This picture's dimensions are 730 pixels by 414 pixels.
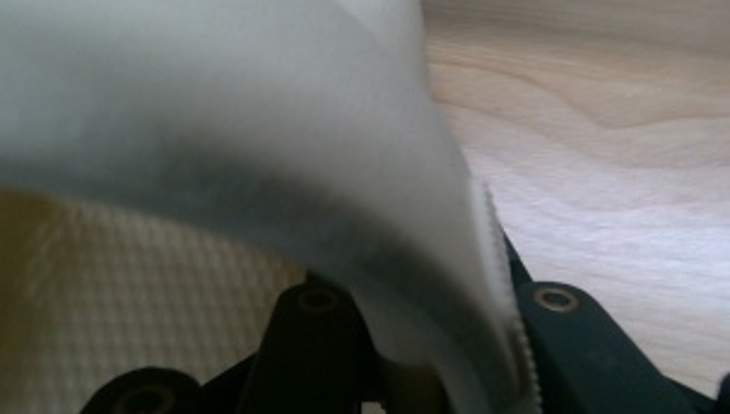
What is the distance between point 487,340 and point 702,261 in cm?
9.4

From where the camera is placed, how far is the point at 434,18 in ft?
0.549

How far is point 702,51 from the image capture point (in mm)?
144

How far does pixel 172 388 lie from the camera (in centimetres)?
6.1

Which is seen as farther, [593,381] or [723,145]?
[723,145]

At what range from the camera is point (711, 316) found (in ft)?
0.407

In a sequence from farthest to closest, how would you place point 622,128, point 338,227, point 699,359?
point 622,128, point 699,359, point 338,227

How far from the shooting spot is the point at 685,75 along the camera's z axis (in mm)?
143

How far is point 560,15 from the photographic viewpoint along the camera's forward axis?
0.515 feet

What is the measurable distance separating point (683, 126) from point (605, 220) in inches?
1.32

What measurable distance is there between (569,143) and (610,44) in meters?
0.034

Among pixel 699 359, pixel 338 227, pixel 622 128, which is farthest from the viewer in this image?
pixel 622 128

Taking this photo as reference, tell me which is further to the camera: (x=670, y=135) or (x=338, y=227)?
(x=670, y=135)

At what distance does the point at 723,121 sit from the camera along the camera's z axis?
0.137 m

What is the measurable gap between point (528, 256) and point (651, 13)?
82 millimetres

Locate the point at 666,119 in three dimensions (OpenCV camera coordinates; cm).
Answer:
(8.1, -2.4, 14.0)

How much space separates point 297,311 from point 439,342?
23 millimetres

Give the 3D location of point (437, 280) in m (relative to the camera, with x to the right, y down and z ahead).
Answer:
(0.008, 0.008, 0.059)

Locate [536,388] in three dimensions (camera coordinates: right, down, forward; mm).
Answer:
(21, 22, 65)

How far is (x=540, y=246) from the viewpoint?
138 millimetres

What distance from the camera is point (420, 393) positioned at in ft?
0.232

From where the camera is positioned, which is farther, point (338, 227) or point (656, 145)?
point (656, 145)
